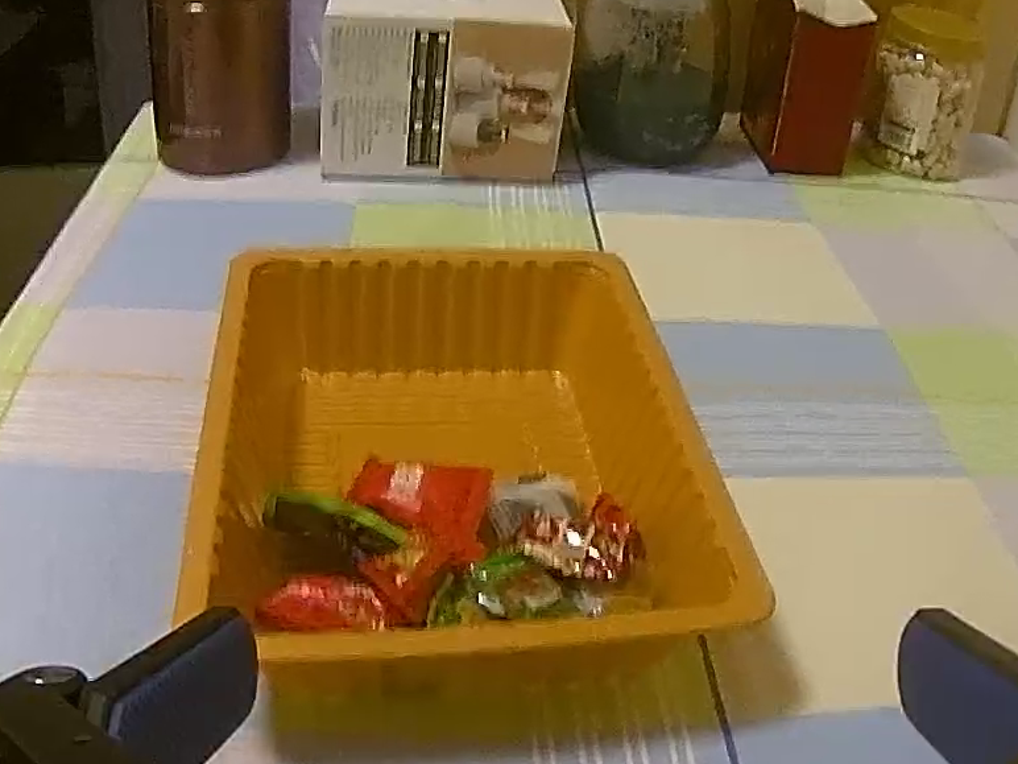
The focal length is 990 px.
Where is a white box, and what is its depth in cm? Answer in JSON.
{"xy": [441, 69], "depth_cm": 69.5}
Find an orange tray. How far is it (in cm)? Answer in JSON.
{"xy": [513, 360], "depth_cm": 55.8}
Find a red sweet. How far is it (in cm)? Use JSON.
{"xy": [315, 599], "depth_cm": 37.0}
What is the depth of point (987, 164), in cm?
89.3
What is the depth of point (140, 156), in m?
0.75
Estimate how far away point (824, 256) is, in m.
0.71
